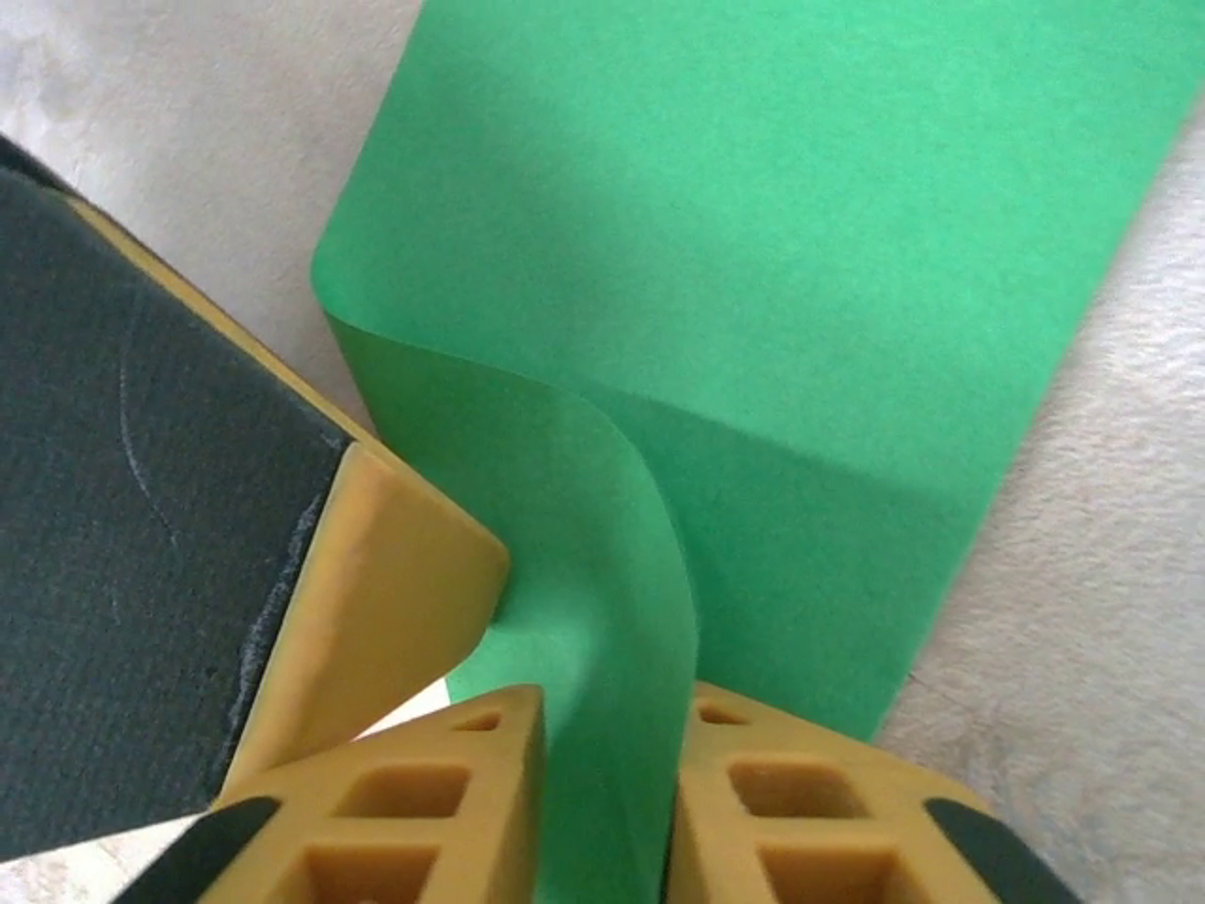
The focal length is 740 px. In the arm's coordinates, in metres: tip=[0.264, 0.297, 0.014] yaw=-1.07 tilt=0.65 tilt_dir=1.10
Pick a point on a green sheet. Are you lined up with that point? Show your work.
Green sheet: at (708, 290)
Spot straight below the gripper: (603, 715)
Error right in the image ≈ 0.015 m
Error up in the image ≈ 0.054 m
Image right, in the arm's axes = (cos(yaw), sin(yaw)) = (cos(-1.07), sin(-1.07)) = (0.480, -0.877)
Image up, in the arm's axes = (-sin(yaw), cos(yaw)) = (0.877, 0.480)
Move = error right × image right + error up × image up = 0.015 × (0.480, -0.877) + 0.054 × (0.877, 0.480) = (0.055, 0.013) m
Target = tip + move = (0.264, 0.297) + (0.055, 0.013) = (0.319, 0.310) m
Distance to move = √(0.055² + 0.013²) = 0.057 m
Lined up (within 0.02 m)? 0.057 ≥ 0.02, so no
